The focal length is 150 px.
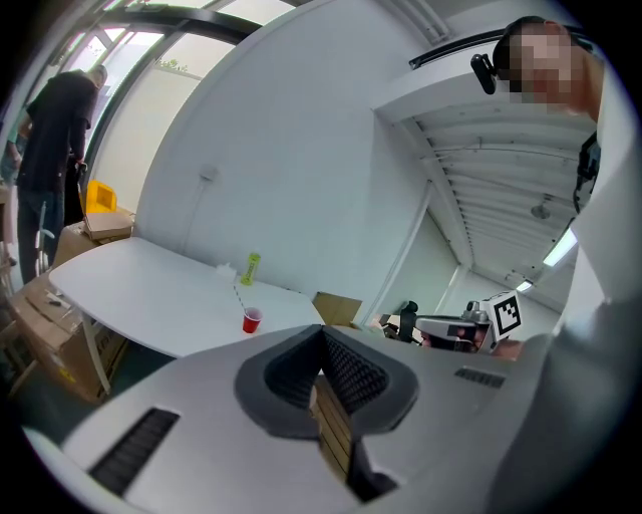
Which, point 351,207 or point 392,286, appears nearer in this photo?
point 351,207

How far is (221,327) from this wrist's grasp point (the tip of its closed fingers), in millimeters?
504

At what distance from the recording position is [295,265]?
109.7cm

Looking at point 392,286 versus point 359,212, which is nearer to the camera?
point 359,212

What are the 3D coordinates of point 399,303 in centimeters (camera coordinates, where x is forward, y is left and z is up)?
(246.8, -140.2, -88.6)

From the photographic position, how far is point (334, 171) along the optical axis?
1.012 metres

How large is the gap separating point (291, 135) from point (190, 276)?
3.217 feet

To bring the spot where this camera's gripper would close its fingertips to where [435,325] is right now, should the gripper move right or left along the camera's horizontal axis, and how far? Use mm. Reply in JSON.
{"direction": "right", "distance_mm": 186}

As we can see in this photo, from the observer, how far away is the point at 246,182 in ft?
2.590

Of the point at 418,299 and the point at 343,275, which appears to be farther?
the point at 418,299

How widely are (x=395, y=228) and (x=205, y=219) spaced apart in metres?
1.668

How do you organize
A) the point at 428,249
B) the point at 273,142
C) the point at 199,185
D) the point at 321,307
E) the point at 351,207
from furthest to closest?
the point at 428,249 > the point at 321,307 > the point at 351,207 > the point at 273,142 > the point at 199,185

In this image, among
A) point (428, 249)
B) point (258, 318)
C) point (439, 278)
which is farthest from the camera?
point (439, 278)

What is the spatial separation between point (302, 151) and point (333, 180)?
298 mm

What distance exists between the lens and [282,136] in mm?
782

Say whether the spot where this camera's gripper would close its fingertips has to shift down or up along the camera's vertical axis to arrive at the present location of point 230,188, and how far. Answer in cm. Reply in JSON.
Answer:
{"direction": "up", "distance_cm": 43.7}

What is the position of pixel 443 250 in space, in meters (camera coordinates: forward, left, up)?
(2.832, -2.720, 0.087)

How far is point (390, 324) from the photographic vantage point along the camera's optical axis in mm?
2277

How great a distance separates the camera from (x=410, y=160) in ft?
4.416

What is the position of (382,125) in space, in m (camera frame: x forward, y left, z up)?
(1.061, -0.548, 1.153)

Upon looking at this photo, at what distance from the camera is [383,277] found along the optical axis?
5.473 ft

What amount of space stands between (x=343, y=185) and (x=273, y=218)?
57.9cm

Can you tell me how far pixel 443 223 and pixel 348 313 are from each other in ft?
8.033

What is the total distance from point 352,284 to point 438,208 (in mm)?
1942

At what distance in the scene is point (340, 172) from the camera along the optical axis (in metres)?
1.034

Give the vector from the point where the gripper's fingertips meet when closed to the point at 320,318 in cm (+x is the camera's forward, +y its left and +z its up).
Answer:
(68.1, 1.4, -30.0)

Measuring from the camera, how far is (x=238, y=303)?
58.6 cm
